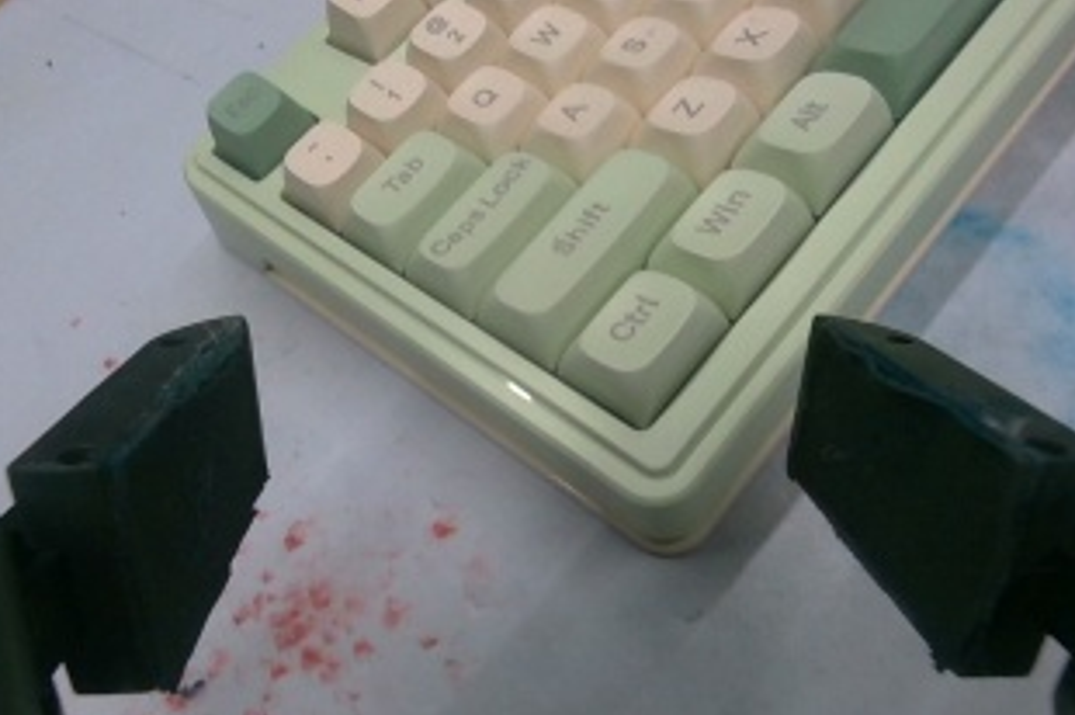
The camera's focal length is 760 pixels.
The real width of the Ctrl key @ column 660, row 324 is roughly 0.9 inches.
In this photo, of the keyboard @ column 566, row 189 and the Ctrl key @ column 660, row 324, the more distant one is the keyboard.
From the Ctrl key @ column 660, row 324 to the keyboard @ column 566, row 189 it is 1.4 inches.
